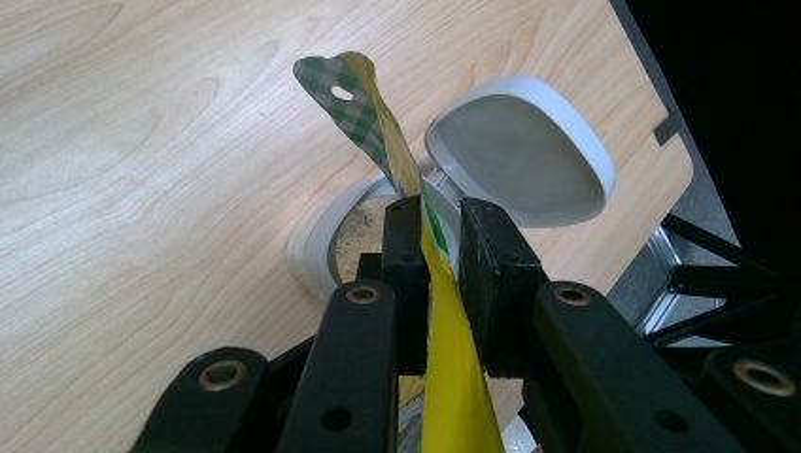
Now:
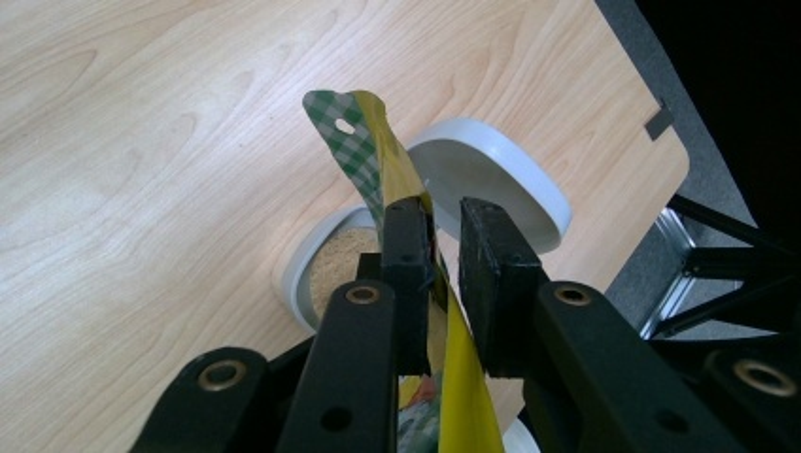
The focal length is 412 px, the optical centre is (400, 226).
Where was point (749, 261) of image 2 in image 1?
[732, 280]
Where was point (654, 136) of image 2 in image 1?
[661, 142]
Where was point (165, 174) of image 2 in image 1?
[184, 137]
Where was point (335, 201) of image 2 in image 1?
[353, 178]
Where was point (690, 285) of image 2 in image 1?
[674, 302]
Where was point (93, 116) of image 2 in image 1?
[114, 70]
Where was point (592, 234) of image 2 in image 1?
[599, 233]
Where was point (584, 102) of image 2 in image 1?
[598, 102]
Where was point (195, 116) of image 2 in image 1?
[218, 80]
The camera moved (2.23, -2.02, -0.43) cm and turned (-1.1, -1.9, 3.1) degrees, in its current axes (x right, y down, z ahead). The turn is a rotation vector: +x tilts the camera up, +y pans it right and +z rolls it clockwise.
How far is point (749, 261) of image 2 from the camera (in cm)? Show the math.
Match in image 1: (732, 280)
Lens distortion: small
With the camera's turn undone = (732, 280) rotated by (1.1, 1.9, -3.1) degrees = (757, 255)
Shift in x = 757 - 749 = 8 px, too small to triangulate
Estimated depth ≈ 123.2 cm
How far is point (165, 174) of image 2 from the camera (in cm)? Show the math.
Match in image 1: (184, 137)
Lens distortion: small
With the camera's turn undone = (184, 137) rotated by (1.1, 1.9, -3.1) degrees = (196, 142)
Shift in y = 142 - 174 = -32 px
Pixels from centre = 142 - 226 = -84 px
Depth = (focal length × move down - pixels from centre × move ahead) / shift = (412 × (-2.02) - (-84) × (-0.43)) / (-32) = (-832.24 - 36.12) / (-32) = -868.36 / (-32) = 27.1 cm
